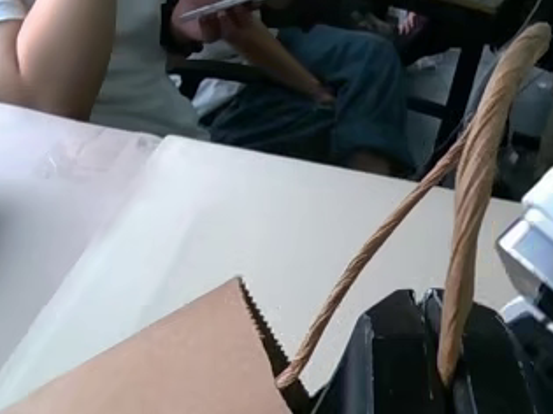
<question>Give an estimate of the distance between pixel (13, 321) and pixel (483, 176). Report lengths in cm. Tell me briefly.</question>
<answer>Around 41.3 cm, point to point.</answer>
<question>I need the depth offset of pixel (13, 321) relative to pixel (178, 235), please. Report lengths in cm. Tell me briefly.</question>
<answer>Close to -10.3 cm.</answer>
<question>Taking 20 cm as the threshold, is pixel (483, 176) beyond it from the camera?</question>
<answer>no</answer>
